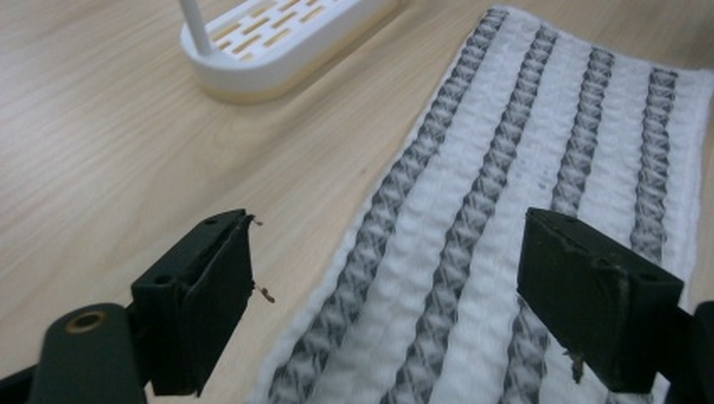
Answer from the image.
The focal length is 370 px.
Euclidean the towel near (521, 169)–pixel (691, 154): 9.4 centimeters
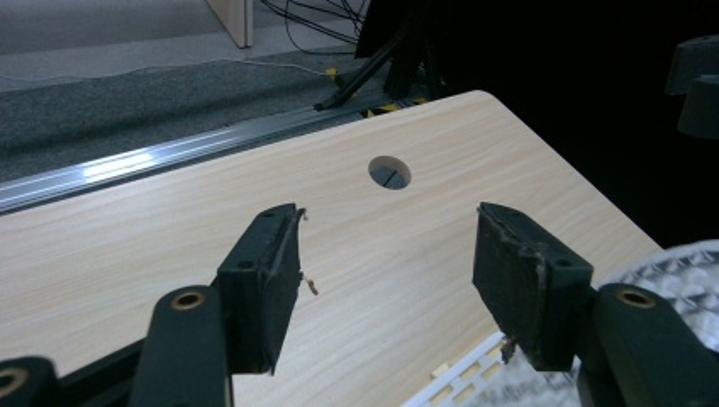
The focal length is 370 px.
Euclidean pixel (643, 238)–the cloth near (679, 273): 34.2 centimeters
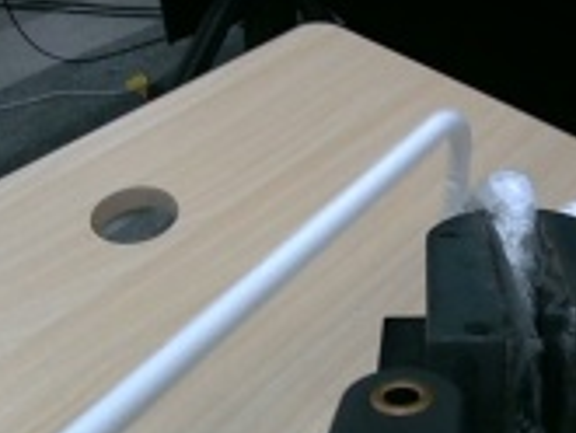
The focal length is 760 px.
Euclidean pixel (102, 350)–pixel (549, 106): 98.0 centimeters
